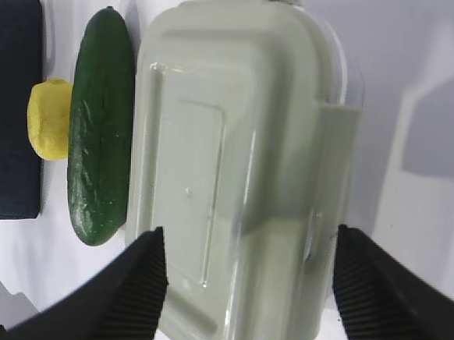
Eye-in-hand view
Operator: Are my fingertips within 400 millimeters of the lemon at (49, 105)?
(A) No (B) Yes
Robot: (B)
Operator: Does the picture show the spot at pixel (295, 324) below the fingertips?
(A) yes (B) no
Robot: (A)
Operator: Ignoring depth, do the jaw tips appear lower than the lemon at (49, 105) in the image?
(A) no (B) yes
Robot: (B)
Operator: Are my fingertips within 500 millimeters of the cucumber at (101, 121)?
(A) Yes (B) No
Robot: (A)
